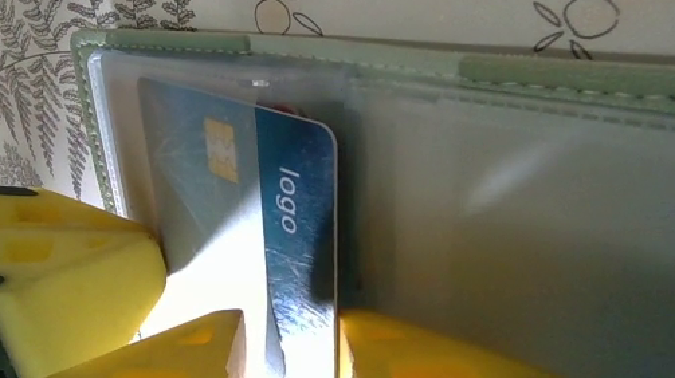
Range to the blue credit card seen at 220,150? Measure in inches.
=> Roughly 4.1 inches from the viewpoint.
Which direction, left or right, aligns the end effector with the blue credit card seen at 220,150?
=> Left.
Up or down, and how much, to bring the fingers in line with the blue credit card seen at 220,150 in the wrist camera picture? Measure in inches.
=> Shift 1.0 inches up to line up.
